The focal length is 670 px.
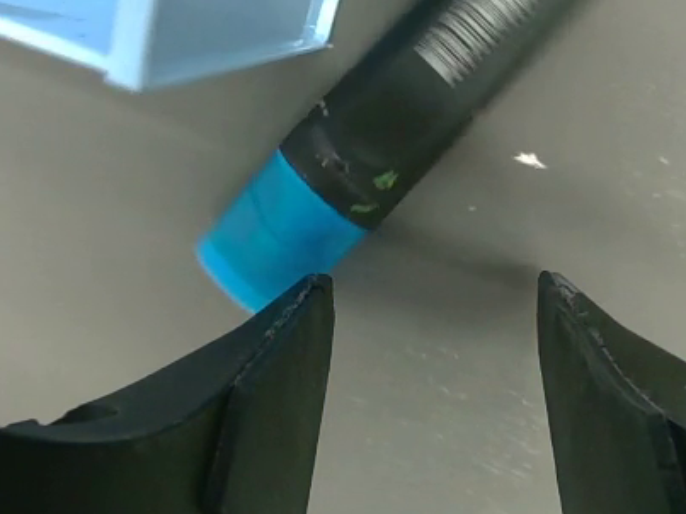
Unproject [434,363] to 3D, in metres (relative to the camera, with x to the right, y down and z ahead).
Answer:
(0.023, 0.026, 0.164)

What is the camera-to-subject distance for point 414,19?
0.133 m

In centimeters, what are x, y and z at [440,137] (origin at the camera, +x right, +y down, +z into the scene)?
(2.0, -2.5, 13.7)

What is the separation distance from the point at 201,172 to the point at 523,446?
0.340ft

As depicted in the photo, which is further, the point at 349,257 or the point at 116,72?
the point at 349,257

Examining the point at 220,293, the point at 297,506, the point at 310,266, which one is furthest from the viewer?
the point at 220,293

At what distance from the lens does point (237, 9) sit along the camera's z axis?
9.9cm

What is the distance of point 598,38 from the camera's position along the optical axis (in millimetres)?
132

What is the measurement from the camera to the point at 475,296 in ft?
0.512

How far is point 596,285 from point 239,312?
0.087 meters

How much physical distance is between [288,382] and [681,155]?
0.094 meters

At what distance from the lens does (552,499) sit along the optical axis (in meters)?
0.168

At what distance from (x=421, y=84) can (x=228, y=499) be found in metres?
0.086

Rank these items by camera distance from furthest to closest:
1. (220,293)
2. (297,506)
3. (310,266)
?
1. (220,293)
2. (310,266)
3. (297,506)

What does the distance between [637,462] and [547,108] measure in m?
0.087

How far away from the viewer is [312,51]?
0.484ft

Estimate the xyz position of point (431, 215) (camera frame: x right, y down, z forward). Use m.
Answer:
(0.021, -0.010, 0.152)

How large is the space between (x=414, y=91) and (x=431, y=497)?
4.17 inches

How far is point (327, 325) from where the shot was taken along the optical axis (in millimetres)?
148

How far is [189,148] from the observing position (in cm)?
16.2

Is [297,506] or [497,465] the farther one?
[497,465]

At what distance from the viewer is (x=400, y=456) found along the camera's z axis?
175 mm
